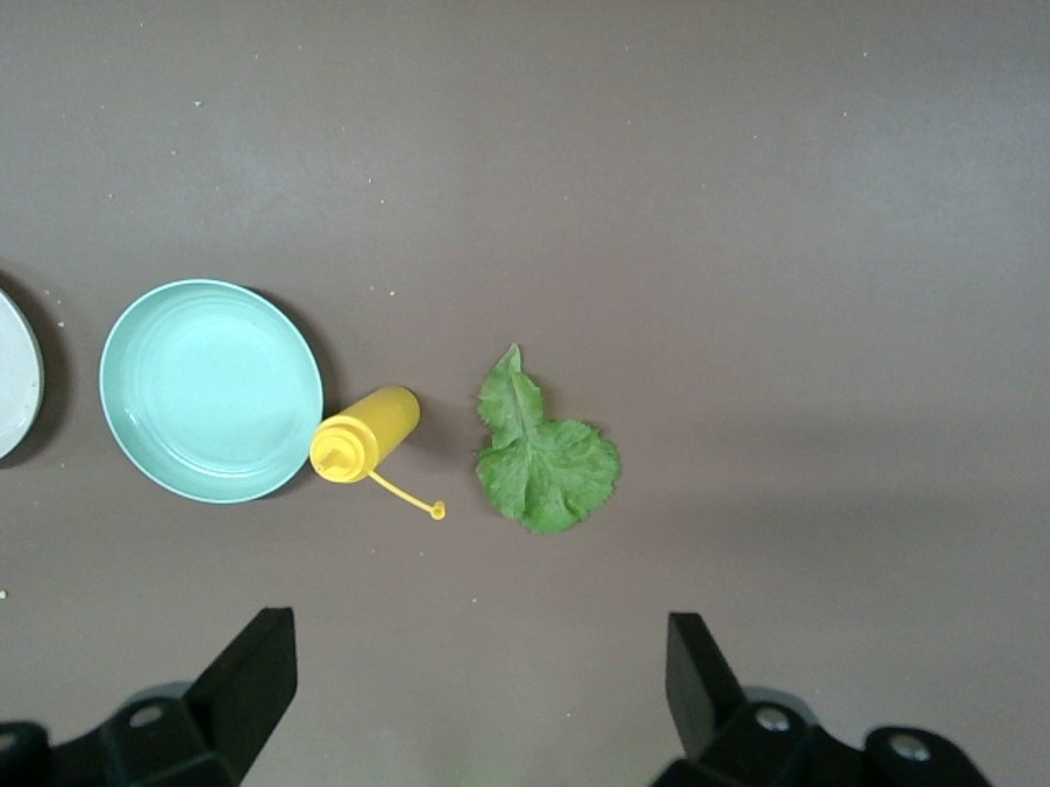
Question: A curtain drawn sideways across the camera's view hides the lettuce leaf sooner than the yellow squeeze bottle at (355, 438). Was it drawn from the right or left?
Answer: right

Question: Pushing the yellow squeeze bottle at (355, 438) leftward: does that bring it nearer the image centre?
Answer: no

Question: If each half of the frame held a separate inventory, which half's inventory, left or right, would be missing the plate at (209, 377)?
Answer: right

